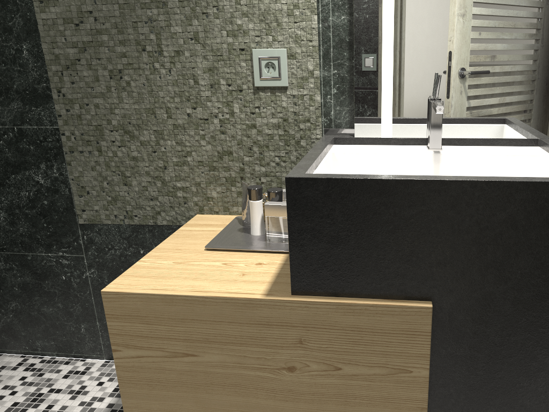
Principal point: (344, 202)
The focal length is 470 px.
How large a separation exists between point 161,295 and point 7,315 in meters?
1.41

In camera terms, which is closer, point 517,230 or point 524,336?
point 517,230

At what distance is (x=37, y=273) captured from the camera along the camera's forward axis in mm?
2059

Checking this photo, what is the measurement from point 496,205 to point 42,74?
1.73 meters

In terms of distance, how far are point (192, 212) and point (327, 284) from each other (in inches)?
35.0

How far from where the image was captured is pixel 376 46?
1.57m

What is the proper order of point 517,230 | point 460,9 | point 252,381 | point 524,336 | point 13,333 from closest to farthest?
point 517,230 → point 524,336 → point 252,381 → point 460,9 → point 13,333

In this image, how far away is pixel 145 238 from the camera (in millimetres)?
1946

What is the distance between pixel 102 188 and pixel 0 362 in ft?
3.39

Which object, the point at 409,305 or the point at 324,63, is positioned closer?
the point at 409,305

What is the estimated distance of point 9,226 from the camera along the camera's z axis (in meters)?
2.00

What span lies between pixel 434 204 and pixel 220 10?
1.07 metres

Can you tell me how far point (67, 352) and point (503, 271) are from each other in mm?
2035

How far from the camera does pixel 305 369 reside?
4.19 feet

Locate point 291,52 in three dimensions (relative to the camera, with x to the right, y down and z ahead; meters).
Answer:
(-0.19, -0.53, 1.65)

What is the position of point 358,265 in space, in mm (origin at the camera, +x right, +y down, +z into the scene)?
(35, 160, 1193)

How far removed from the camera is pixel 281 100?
1707 millimetres

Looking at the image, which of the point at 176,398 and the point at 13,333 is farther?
the point at 13,333

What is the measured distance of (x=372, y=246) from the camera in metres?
1.17

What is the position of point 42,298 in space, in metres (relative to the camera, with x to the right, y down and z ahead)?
(-1.36, 0.43, 2.10)

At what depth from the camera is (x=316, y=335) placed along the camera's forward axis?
4.07ft

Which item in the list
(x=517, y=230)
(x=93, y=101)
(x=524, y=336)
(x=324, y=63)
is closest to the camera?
(x=517, y=230)

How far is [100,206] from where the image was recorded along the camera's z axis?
75.6 inches
